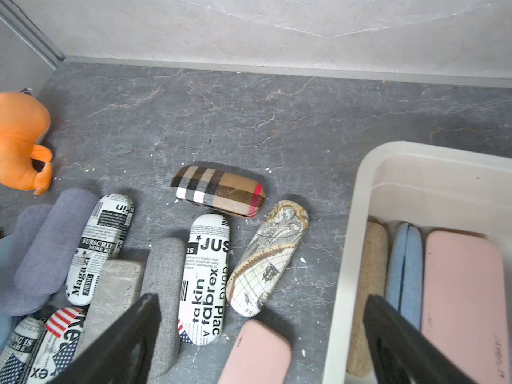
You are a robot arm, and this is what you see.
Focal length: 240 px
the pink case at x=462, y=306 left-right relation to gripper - right
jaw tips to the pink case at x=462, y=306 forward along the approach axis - 4.1 in
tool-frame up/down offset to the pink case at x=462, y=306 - 5.8 in down
